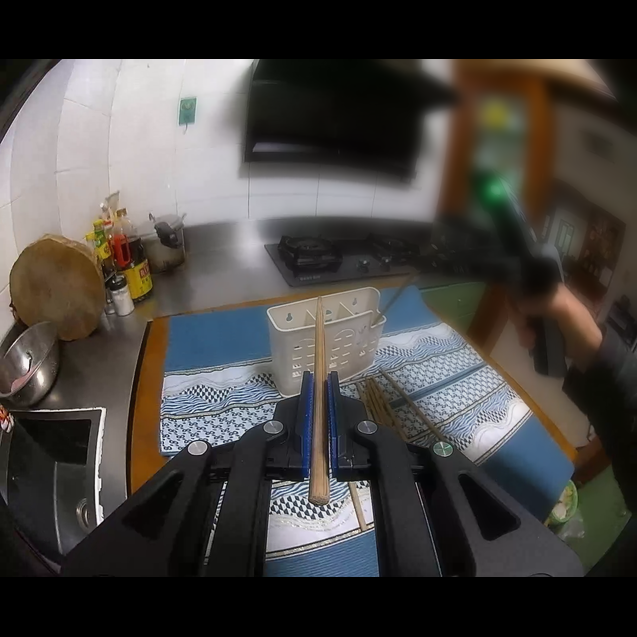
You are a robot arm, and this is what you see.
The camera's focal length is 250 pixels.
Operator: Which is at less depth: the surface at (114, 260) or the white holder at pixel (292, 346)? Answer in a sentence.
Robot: The white holder at pixel (292, 346) is in front.
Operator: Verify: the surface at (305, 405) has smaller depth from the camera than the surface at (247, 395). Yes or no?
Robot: yes
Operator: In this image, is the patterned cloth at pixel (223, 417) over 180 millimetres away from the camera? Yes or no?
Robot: yes
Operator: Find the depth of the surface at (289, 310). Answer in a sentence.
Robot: It's about 368 millimetres away.
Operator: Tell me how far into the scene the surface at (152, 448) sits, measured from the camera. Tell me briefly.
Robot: Roughly 272 millimetres.
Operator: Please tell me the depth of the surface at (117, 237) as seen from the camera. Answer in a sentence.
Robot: It's about 492 millimetres away.
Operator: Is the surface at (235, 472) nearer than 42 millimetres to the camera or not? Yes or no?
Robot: no
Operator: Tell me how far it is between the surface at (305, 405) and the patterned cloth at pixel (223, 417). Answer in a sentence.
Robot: It comes to 308 millimetres.
